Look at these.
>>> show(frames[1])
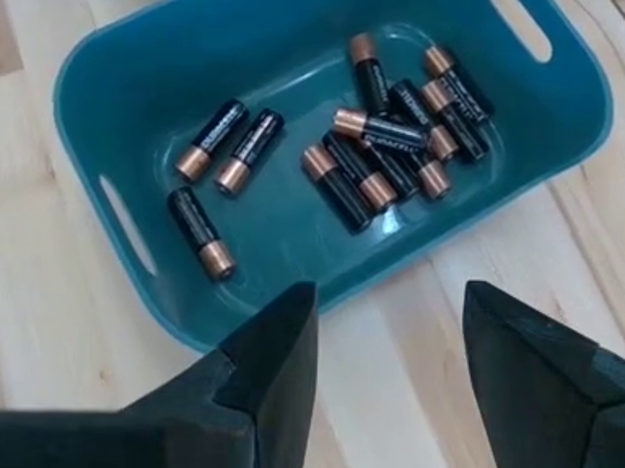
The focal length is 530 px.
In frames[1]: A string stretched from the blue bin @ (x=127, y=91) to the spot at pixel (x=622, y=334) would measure 10.6 inches.
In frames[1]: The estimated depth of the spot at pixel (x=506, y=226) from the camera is 10.9 inches.
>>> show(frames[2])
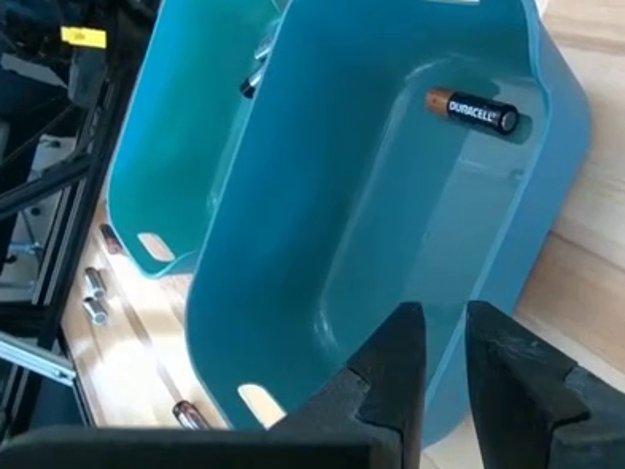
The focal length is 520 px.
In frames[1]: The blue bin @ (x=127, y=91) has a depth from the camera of 9.7 inches.
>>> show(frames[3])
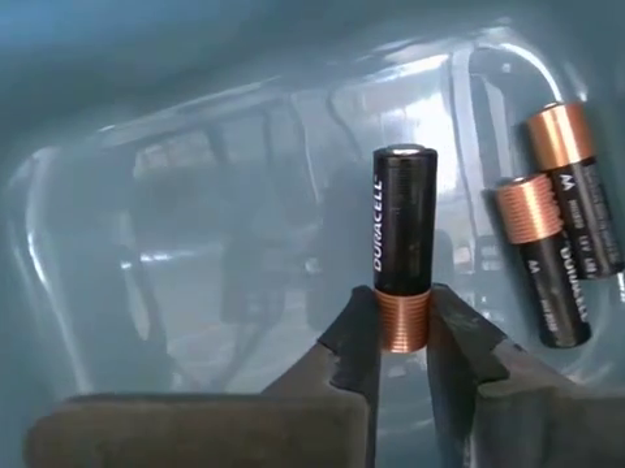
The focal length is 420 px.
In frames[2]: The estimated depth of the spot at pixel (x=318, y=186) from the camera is 11.3 inches.
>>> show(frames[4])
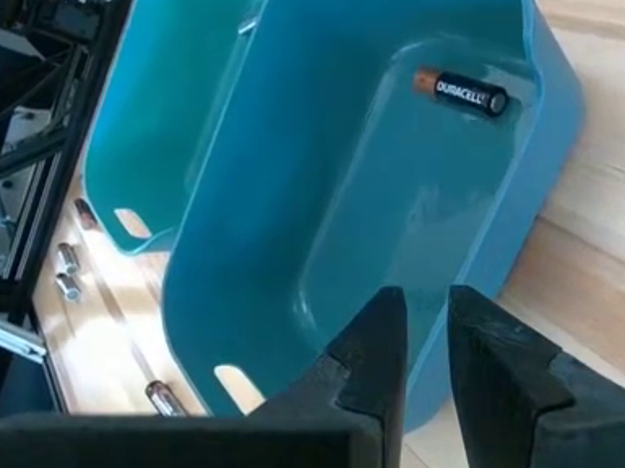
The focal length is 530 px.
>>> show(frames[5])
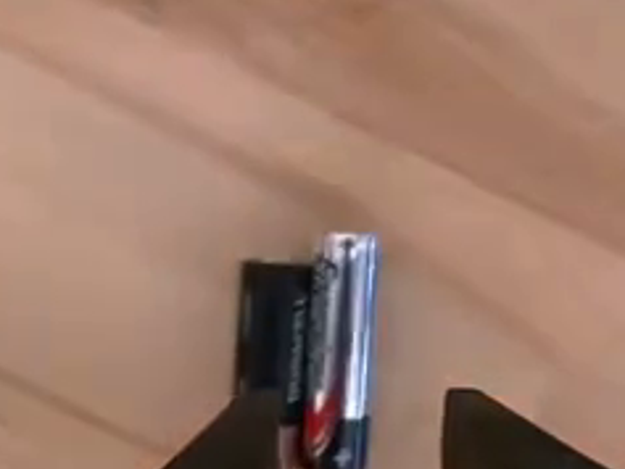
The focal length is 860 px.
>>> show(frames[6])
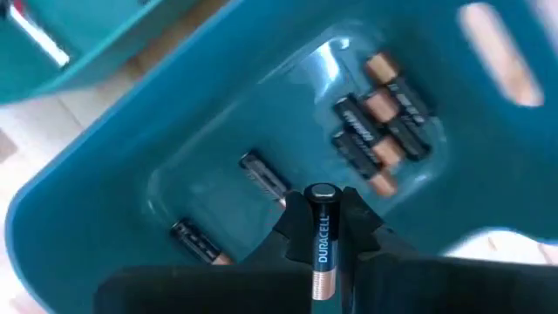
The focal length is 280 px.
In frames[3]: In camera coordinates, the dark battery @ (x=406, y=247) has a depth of 3.5 inches.
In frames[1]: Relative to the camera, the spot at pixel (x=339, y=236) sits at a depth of 10.7 inches.
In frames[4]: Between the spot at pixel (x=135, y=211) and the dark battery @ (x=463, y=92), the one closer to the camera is the dark battery @ (x=463, y=92).
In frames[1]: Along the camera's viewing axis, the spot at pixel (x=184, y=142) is 11.1 inches out.
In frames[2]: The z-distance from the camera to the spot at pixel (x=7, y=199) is 26.3 inches.
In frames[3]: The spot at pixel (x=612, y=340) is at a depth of 4.5 inches.
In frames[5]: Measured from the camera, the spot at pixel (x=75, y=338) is 7.1 inches away.
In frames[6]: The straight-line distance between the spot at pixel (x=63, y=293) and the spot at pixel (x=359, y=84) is 6.7 inches.
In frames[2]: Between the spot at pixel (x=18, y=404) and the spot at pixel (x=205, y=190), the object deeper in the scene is the spot at pixel (x=18, y=404).
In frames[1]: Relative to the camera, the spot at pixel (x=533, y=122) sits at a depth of 9.9 inches.
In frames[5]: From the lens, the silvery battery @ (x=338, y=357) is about 6.7 inches away.
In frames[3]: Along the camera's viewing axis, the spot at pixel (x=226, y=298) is 5.3 inches out.
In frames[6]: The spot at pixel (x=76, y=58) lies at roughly 6.2 inches from the camera.
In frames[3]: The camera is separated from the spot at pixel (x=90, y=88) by 4.6 inches.
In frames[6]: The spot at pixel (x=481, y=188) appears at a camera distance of 5.6 inches.
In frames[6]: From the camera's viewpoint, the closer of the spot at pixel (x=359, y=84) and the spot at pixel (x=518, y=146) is the spot at pixel (x=518, y=146).
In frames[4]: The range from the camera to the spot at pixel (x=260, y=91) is 10.2 inches.
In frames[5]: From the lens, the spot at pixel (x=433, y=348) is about 7.1 inches away.
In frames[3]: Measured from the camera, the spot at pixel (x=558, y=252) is 4.2 inches away.
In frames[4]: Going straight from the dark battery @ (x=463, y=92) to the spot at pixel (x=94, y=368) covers 18.3 inches.
